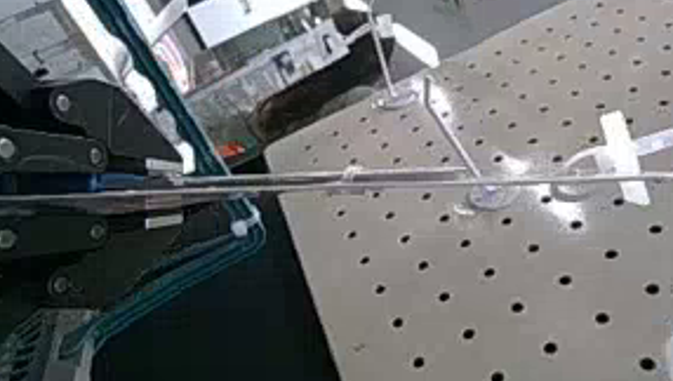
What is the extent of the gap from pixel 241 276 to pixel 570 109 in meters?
0.27

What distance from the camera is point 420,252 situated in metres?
0.31

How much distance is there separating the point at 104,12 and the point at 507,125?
0.27 metres

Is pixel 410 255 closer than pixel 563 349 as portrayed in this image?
No

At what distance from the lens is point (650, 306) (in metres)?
0.23

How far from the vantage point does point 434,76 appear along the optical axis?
0.48 m

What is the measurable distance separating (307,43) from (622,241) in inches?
11.20

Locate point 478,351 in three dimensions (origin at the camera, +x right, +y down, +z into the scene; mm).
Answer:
(70, 79, 245)

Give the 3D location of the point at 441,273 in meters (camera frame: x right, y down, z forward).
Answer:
(0.061, 0.048, 0.293)

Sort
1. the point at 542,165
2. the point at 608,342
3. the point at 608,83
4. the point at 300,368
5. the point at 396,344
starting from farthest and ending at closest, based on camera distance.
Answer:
1. the point at 608,83
2. the point at 542,165
3. the point at 300,368
4. the point at 396,344
5. the point at 608,342

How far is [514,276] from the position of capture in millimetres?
270

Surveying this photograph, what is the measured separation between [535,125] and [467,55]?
15.6 cm

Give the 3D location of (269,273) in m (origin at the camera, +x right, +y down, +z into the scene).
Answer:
(-0.047, 0.060, 0.375)

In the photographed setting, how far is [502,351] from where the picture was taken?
0.24 meters

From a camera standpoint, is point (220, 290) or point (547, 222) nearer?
point (547, 222)

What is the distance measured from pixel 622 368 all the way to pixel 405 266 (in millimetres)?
131

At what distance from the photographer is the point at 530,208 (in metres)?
0.30

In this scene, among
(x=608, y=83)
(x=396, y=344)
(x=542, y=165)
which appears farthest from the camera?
(x=608, y=83)

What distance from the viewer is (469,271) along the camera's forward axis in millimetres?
286

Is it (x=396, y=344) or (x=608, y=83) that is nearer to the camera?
(x=396, y=344)

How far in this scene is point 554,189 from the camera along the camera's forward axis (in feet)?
1.01

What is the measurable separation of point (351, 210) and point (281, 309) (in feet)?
0.28

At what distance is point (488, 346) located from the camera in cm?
24.5
